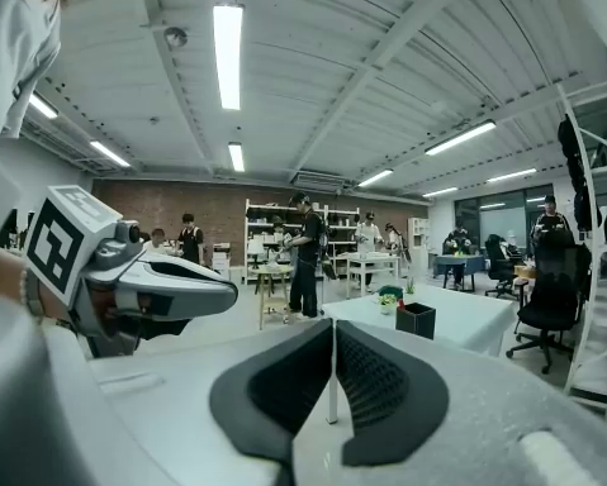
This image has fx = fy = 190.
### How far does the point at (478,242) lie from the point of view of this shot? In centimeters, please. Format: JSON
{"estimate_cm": 371}

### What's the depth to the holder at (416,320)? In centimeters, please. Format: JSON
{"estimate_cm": 46}

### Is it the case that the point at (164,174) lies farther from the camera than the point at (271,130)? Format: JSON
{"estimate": true}

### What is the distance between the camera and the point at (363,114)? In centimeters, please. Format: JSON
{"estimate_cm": 226}

